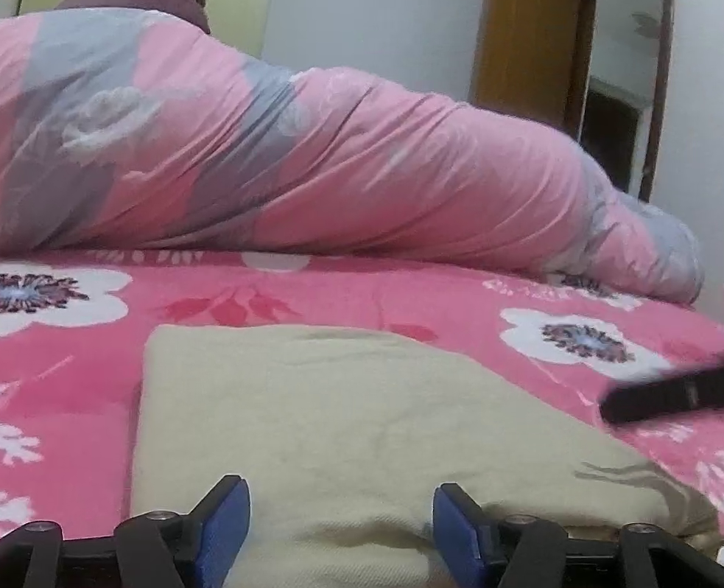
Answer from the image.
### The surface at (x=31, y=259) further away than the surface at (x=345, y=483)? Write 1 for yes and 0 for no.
1

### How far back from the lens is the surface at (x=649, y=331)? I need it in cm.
74.2 cm

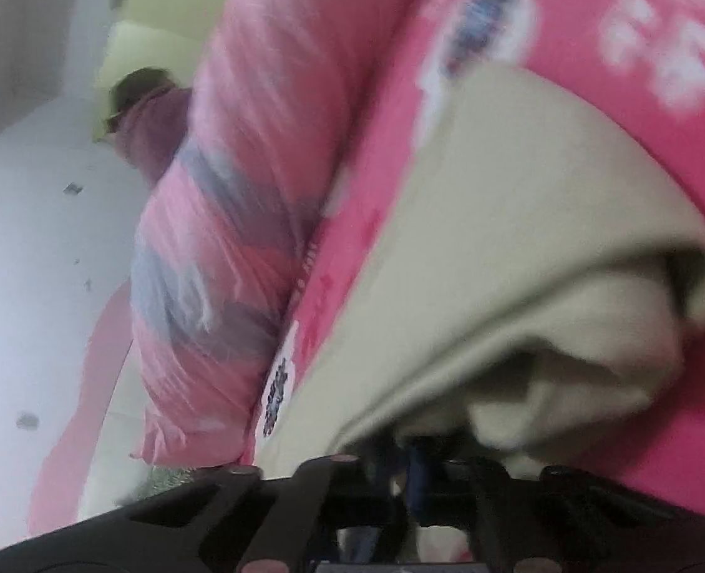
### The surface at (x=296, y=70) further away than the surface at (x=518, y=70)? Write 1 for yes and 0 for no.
1

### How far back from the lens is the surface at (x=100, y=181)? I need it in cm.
200.9 cm

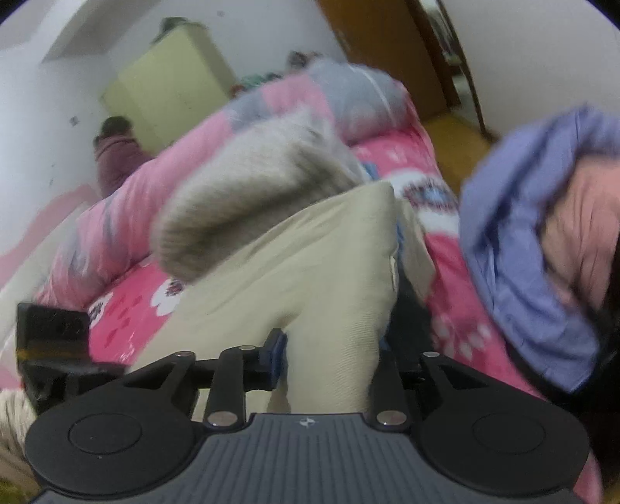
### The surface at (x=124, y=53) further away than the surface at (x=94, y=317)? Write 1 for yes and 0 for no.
1

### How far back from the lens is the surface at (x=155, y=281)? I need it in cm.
79.6 cm

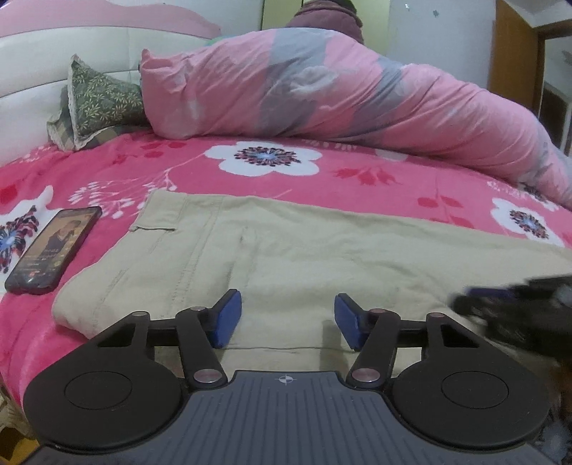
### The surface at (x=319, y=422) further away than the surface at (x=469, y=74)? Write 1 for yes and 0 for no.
0

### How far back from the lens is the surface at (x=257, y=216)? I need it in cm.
25.5 cm

